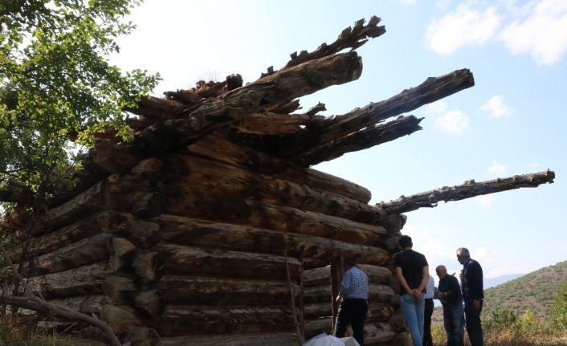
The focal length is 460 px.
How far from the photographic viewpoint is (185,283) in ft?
19.8

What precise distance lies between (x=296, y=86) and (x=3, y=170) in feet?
14.5

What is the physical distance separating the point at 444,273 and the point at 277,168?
13.1 ft

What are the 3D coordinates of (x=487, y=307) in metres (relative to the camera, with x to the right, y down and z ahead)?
(22.71, 14.90, 50.81)

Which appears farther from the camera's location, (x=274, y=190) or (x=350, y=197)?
(x=350, y=197)

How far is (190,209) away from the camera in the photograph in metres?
6.42

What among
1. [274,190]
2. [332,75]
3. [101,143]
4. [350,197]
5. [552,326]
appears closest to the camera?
[332,75]

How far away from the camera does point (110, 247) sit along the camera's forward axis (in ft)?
19.0

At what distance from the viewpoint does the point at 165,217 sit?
6.07 meters

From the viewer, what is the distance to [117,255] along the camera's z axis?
224 inches

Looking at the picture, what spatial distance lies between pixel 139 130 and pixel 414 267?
15.6 feet

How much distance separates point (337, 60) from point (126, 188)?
3.25 metres

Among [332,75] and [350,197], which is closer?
[332,75]

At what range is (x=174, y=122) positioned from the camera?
5754 millimetres

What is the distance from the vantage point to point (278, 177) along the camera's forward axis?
26.1 ft

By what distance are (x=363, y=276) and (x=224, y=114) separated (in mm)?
3319

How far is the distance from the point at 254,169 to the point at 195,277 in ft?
6.86

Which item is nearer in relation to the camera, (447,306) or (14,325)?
(14,325)

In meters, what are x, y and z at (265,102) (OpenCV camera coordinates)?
(-0.22, -0.84, 5.45)

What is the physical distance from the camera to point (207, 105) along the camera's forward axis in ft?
18.6

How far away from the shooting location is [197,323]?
19.7 feet

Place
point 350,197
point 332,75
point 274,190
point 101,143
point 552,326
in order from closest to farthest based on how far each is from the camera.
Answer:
point 332,75 → point 101,143 → point 274,190 → point 350,197 → point 552,326

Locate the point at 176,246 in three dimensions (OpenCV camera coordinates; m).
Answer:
(-1.43, 0.97, 6.09)
